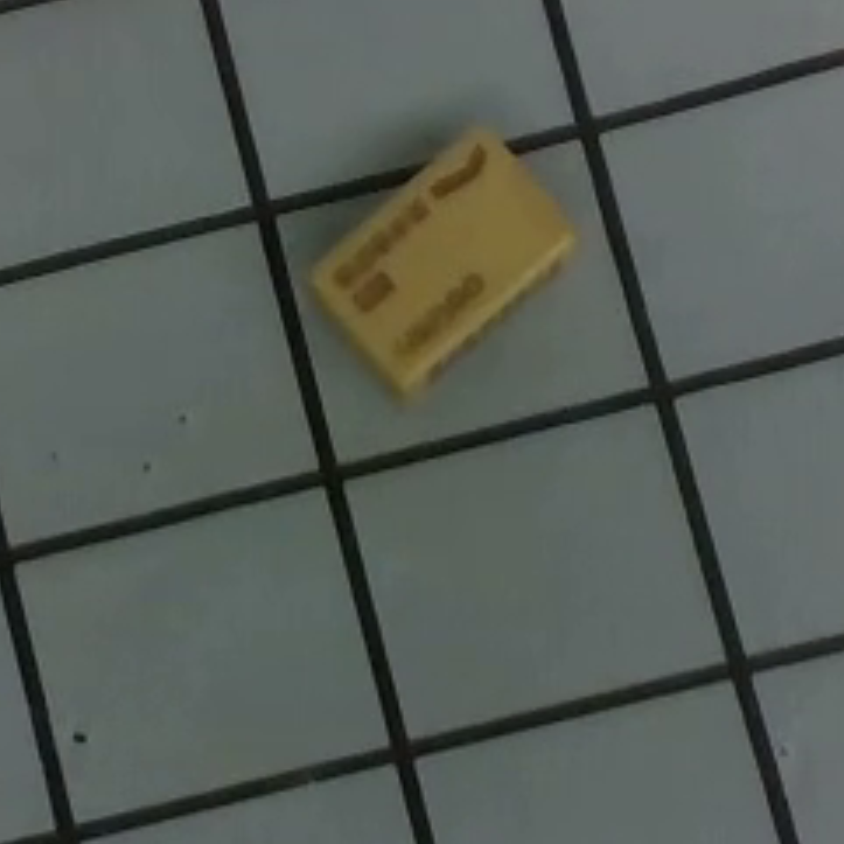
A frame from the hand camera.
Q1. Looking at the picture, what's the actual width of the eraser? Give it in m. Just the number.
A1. 0.024

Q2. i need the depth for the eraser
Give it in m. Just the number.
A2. 0.312

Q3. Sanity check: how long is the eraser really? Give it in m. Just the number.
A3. 0.036

